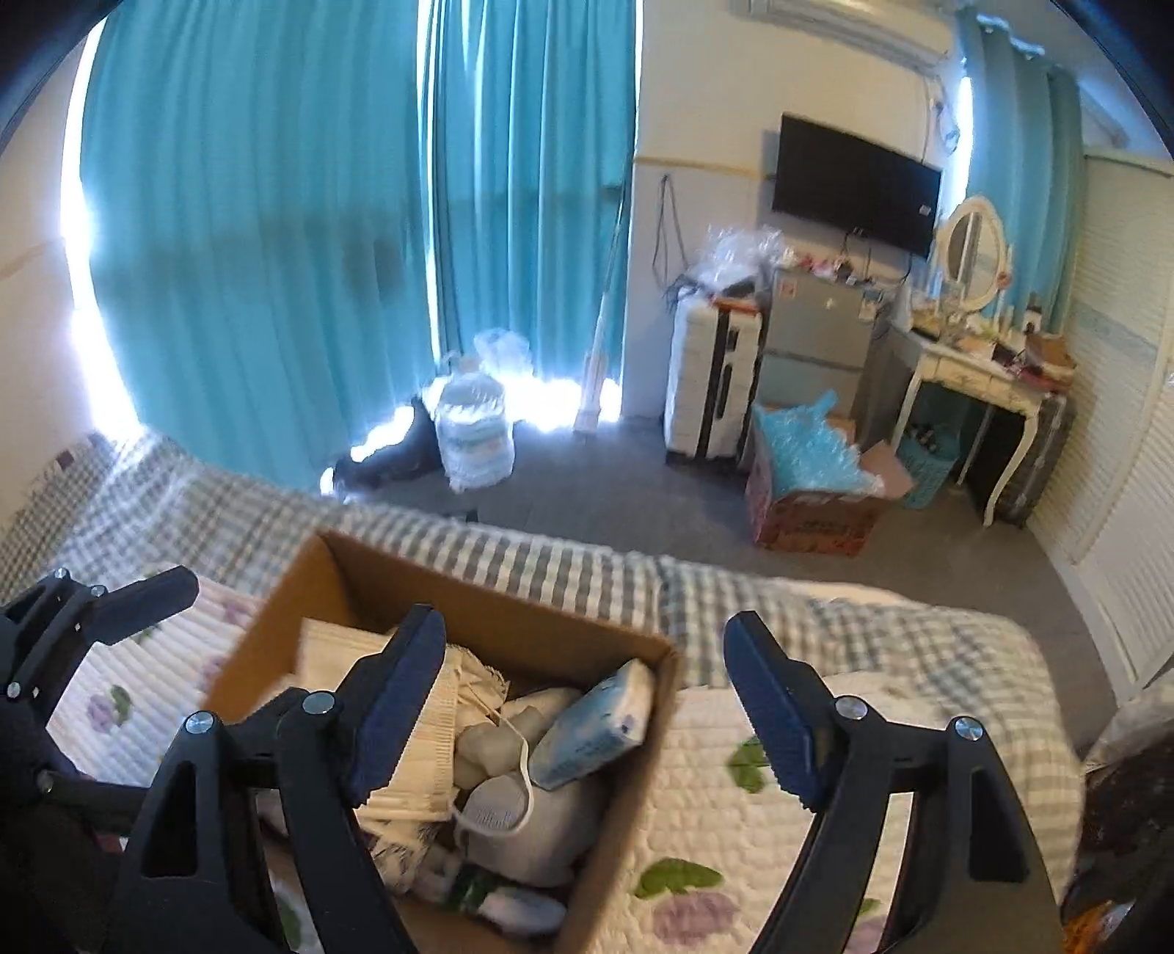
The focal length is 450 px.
The suitcase at (715, 336) measures 289 mm across.
Depth-wise, of the suitcase at (715, 336) and the box at (340, 581), the nearer is the box.
